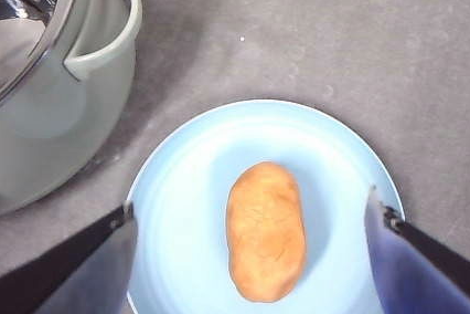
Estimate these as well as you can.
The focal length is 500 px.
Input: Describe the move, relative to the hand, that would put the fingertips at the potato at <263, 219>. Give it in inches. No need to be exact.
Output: 0 in to the right, then 4 in down, then 6 in forward
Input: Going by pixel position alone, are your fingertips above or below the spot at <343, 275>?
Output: above
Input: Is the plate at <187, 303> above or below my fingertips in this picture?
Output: below
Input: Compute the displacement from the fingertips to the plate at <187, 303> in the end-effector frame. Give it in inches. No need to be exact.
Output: 2 in to the left, then 7 in down, then 6 in forward
